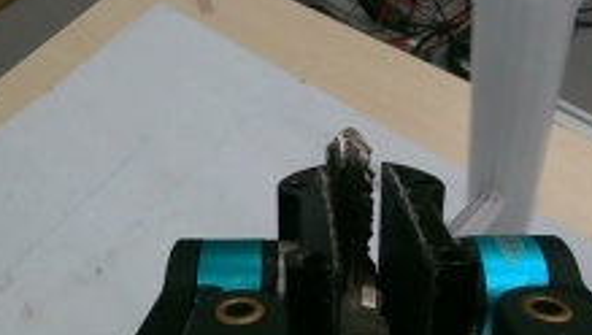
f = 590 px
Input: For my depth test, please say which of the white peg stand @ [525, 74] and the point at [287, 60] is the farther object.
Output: point at [287, 60]
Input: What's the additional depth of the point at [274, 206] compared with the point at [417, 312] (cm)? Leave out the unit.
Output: 33
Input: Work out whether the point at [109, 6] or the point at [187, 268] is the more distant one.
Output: point at [109, 6]
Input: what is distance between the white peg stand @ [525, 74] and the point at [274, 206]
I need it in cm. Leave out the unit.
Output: 29
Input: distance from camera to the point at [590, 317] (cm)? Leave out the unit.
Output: 7
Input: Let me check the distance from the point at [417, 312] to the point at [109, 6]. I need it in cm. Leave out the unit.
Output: 62
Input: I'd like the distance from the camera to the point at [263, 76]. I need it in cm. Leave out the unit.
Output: 49
